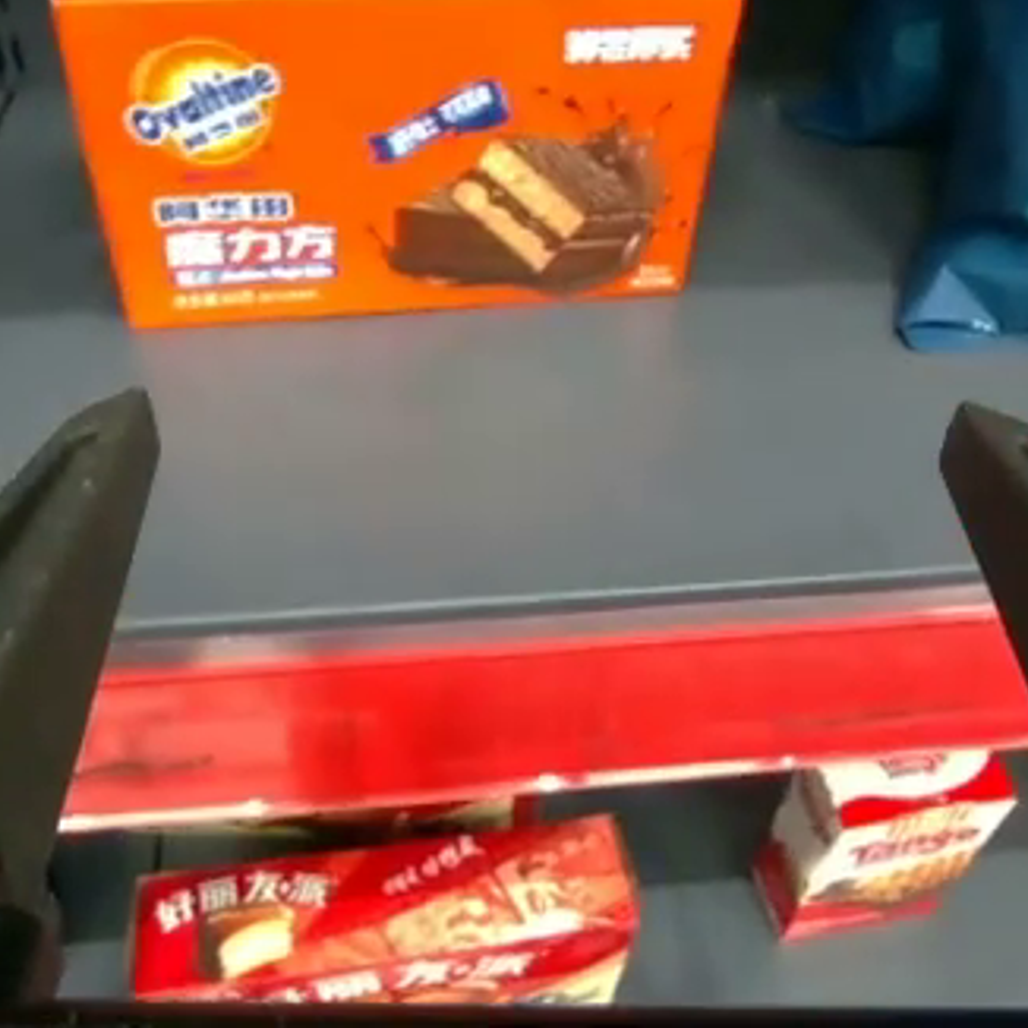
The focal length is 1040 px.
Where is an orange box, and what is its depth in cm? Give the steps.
Location: (392, 115)
Edge pixels: (74, 110), (720, 110)
Apparent span = 720 - 74 = 646 px
Physical span ≈ 17.8 cm
Depth = focal length · physical span / apparent span = 1040 · 17.8 / 646 = 28.7 cm
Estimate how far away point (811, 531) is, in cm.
27.3
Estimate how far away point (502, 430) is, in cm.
29.5
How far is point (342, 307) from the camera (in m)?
0.326
